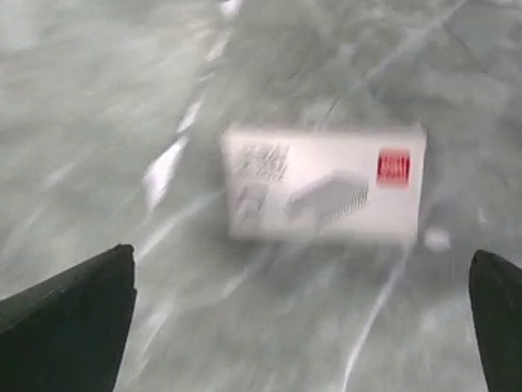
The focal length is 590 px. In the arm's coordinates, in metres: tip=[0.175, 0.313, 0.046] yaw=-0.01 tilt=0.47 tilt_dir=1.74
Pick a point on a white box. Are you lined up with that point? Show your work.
White box: at (322, 185)
Spot straight below the gripper: (309, 226)
Offset right in the image ~ 0.004 m
Offset up in the image ~ 0.013 m
Image right, in the arm's axes = (cos(yaw), sin(yaw)) = (cos(-0.01), sin(-0.01)) = (1.000, -0.010)
Image up, in the arm's axes = (-sin(yaw), cos(yaw)) = (0.010, 1.000)
Move = offset right * image right + offset up * image up = 0.004 * (1.000, -0.010) + 0.013 * (0.010, 1.000) = (0.004, 0.013) m
Goal = tip + move = (0.175, 0.313) + (0.004, 0.013) = (0.179, 0.326) m
Distance to move = sqrt(0.004**2 + 0.013**2) = 0.014 m
Lined up (within 0.02 m)? 0.014 < 0.02, so yes
